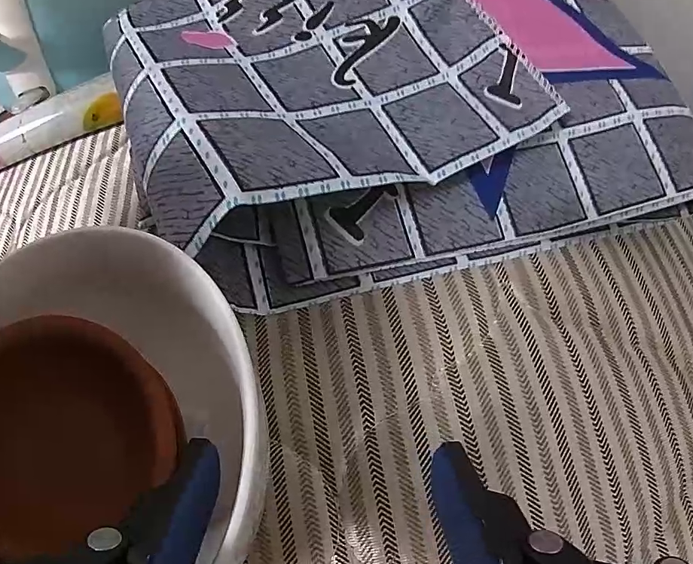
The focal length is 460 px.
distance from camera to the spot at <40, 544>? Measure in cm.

About 8.8 centimeters

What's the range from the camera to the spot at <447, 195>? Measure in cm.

About 18.3 centimeters

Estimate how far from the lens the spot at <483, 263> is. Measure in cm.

About 17.8 centimeters

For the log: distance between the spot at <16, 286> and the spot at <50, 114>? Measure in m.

About 0.159 meters

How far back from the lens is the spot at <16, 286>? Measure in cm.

About 12.0 centimeters

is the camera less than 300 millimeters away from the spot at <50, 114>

Yes

